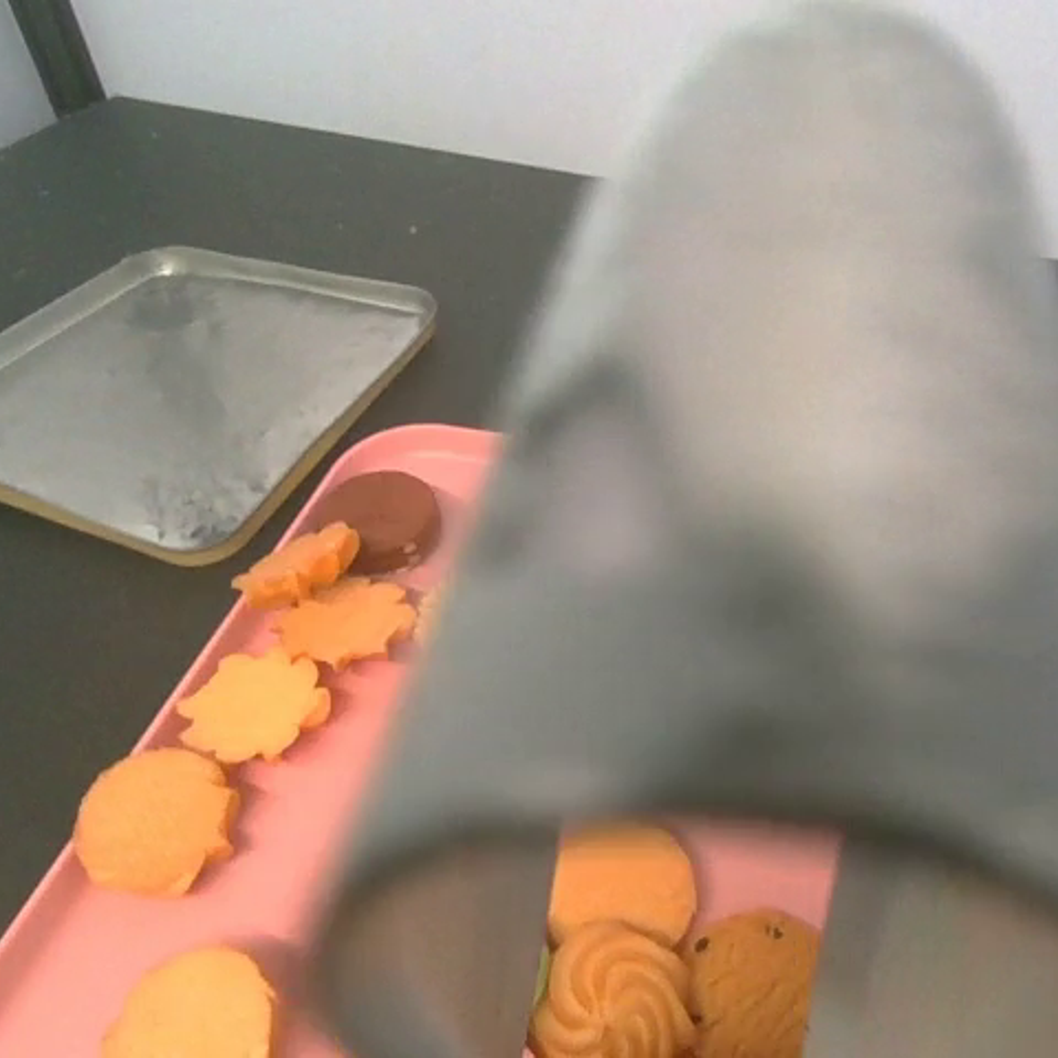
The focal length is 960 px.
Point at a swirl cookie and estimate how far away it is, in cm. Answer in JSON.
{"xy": [611, 1012], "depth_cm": 22.6}
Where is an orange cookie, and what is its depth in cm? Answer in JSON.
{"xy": [157, 810], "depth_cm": 26.3}
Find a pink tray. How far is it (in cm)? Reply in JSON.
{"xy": [40, 1001], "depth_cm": 24.1}
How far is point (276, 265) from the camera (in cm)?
48.7
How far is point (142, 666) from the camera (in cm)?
32.1
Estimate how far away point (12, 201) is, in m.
0.58
